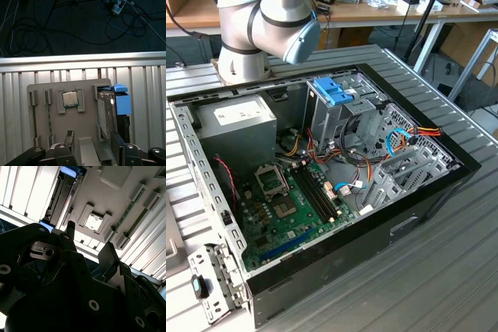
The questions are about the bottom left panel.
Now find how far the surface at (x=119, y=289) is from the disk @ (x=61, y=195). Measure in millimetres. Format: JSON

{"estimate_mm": 125}

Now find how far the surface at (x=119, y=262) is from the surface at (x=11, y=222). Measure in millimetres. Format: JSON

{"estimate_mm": 328}

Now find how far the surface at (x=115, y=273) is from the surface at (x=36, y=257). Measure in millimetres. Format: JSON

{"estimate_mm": 67}

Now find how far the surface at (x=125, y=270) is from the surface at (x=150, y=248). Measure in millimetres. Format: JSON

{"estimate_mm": 292}

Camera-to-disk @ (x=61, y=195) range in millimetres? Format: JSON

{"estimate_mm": 162}

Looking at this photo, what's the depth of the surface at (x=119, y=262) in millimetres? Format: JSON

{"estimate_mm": 124}

